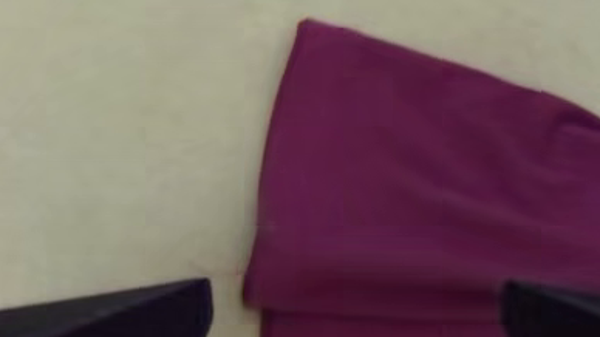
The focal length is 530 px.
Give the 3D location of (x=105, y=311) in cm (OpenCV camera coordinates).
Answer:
(-2.9, 2.1, 7.3)

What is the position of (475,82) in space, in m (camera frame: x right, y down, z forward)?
(0.078, -0.039, 0.229)

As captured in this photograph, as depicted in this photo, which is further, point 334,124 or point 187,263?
point 334,124

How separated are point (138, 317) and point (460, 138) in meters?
0.168

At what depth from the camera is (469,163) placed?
21.3 centimetres

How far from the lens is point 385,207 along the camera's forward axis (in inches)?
7.82

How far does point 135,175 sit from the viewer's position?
7.61 inches

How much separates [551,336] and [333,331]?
0.108m

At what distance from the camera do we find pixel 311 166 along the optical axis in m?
0.200

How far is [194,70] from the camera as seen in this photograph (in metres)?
0.213

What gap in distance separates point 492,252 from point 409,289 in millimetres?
38

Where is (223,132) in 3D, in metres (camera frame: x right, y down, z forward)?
(-0.030, -0.014, 0.206)

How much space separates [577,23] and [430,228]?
16.8 centimetres

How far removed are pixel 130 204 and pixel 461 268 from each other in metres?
0.125

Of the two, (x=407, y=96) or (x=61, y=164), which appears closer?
(x=61, y=164)

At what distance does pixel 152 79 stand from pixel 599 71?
0.756 feet

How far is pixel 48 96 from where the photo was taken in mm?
197

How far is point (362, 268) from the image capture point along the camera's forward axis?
184 mm

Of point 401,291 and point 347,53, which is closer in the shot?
point 401,291

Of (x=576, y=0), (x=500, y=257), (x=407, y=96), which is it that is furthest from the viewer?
(x=576, y=0)

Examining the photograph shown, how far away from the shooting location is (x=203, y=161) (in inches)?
7.87

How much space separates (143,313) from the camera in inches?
3.23

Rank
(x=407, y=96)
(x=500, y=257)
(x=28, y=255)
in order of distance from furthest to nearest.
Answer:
(x=407, y=96) → (x=500, y=257) → (x=28, y=255)
